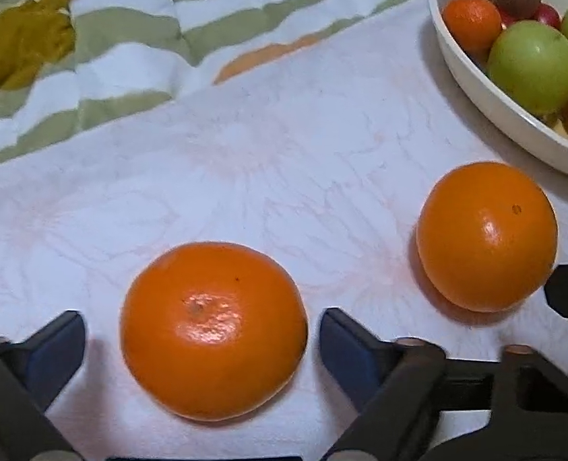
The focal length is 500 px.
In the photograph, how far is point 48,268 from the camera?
0.18 meters

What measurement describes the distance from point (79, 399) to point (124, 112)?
32.8 cm

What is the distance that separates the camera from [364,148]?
0.24 meters

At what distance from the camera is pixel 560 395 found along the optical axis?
0.08 meters

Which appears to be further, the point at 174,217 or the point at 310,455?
the point at 174,217

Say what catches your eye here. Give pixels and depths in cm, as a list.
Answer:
- white bowl (460,59): 23.6 cm
- rumpled green-striped quilt (1,5): 55.4 cm
- pale floral bed cover (271,154): 22.8 cm

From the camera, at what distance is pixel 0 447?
0.06 meters

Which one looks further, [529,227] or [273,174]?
[273,174]

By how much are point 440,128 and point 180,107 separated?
5.59 inches

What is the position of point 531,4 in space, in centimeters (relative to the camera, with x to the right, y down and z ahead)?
(16.8, -14.3, 27.8)

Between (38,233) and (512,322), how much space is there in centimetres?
20.3

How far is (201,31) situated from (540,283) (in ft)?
1.70

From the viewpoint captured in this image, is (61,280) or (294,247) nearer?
(61,280)

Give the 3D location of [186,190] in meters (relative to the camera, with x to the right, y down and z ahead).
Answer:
(-0.041, -0.017, 0.212)

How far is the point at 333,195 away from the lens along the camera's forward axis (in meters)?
0.22

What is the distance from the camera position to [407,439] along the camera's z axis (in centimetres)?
7.5

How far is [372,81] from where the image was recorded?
0.877ft

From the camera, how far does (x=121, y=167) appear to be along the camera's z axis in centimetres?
22.0
